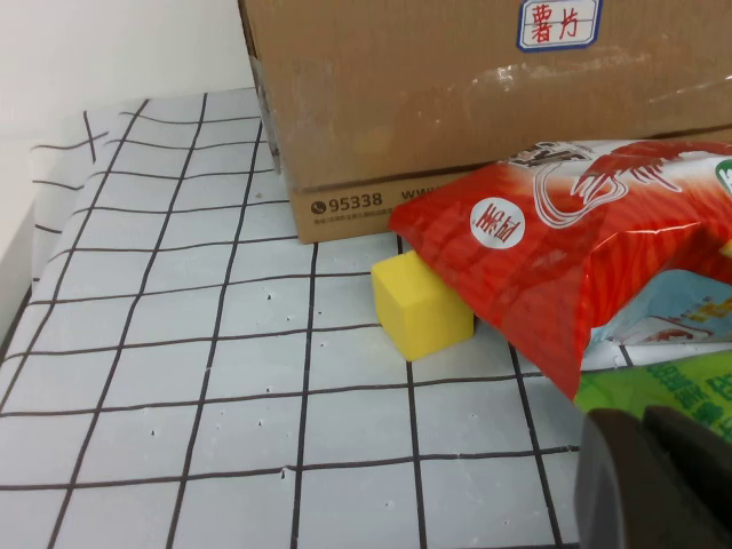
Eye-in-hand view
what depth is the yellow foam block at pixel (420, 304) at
0.299 m from the camera.
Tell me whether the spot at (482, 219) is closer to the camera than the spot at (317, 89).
Yes
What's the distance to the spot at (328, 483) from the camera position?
It's roughly 0.277 m from the lens.
